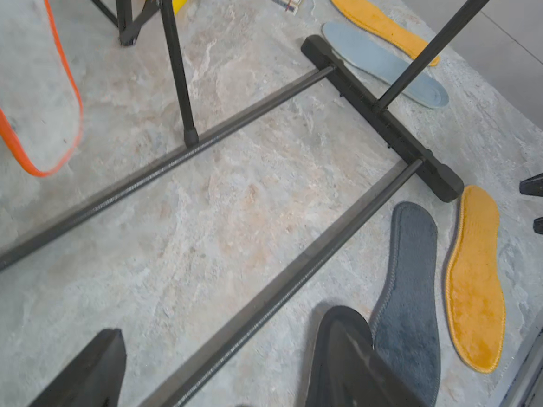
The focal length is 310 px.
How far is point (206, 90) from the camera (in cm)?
43.9
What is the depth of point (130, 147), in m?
0.372
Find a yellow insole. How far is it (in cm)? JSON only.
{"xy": [475, 295], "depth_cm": 38.5}
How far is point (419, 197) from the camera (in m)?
0.443
